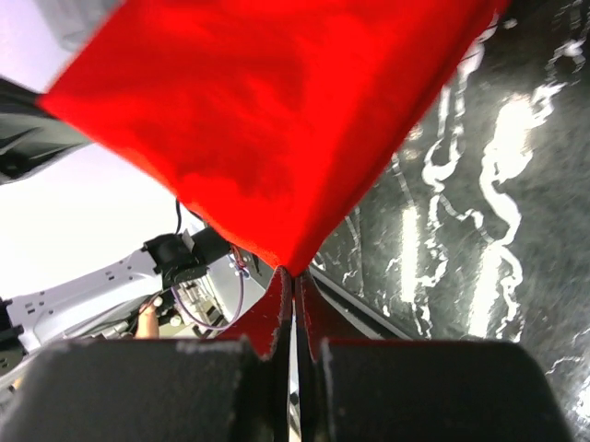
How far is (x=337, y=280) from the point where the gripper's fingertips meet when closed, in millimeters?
280

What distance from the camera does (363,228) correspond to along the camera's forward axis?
1.081 ft

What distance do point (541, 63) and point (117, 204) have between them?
2.843ft

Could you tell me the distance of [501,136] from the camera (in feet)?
0.619

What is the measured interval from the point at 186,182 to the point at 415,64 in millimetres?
121

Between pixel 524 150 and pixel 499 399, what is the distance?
0.189 meters

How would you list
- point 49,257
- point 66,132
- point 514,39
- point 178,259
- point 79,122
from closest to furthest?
point 514,39
point 79,122
point 66,132
point 178,259
point 49,257

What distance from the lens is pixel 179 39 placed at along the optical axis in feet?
0.632

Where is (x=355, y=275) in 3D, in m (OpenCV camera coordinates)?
(0.060, 0.054, 0.384)

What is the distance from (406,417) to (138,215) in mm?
946

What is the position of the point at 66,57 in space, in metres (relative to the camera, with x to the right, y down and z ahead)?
(-0.435, -0.314, 0.669)

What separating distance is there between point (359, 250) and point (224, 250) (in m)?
0.366

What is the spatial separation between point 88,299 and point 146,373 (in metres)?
0.570

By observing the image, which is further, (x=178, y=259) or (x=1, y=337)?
(x=178, y=259)

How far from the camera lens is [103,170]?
79.1 cm

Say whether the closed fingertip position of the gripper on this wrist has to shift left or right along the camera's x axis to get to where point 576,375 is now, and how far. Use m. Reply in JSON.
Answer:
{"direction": "right", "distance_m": 0.026}

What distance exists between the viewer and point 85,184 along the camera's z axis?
781 mm

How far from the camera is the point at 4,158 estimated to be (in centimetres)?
25.2

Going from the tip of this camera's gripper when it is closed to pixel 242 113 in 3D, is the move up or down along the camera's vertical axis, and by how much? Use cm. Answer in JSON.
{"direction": "up", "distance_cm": 7.4}

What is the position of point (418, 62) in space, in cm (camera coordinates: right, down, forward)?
(5.5, -7.5, 16.5)

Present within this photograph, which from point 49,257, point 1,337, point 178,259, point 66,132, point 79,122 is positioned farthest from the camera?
point 49,257

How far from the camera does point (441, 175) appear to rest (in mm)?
232

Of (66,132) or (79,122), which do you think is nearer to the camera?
(79,122)

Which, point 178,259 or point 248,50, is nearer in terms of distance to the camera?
point 248,50

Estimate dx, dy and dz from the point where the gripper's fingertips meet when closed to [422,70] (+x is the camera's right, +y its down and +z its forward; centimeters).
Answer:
(5.9, -9.1, 1.7)

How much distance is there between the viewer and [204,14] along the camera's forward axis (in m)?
0.187

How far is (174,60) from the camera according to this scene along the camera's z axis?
192mm
